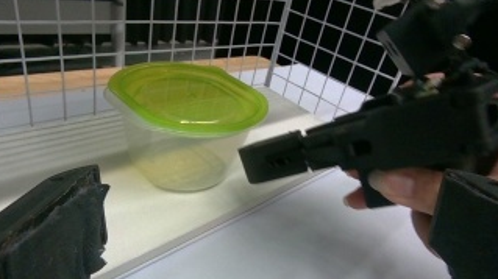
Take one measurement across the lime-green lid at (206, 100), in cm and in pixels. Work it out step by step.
Physical size ≈ 10.2 cm
Edges: (113, 92), (267, 106)
Size in the image = √((267 - 113)² + (106 - 92)²) = 155 px
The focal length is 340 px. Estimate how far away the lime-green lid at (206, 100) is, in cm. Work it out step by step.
Distance from the camera = focal length × physical size / size in the image = 340 × 10.2 / 155 = 22.4 cm
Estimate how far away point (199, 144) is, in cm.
20.8
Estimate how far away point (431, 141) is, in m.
0.152
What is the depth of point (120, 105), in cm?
20.1
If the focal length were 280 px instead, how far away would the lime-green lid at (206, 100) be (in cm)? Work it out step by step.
Distance from the camera = focal length × physical size / size in the image = 280 × 10.2 / 155 = 18.4 cm
